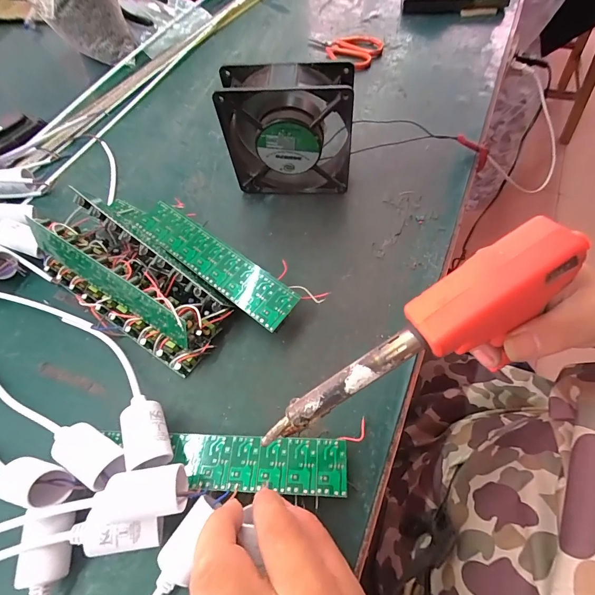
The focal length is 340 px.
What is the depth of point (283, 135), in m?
0.326
